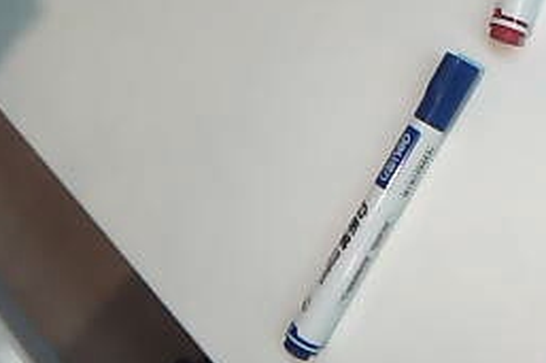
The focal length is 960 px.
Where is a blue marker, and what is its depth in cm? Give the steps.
Pixel: (413, 149)
Edge pixels: (297, 355), (465, 59)
Size in the image = sqrt((465 - 297)^2 + (355 - 59)^2) = 340 px
True size: about 14.3 cm
Distance from the camera = focal length * true size / size in the image = 960 * 14.3 / 340 = 40.4 cm
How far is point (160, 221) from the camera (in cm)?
45.3
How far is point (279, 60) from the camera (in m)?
0.445
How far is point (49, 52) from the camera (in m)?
0.489
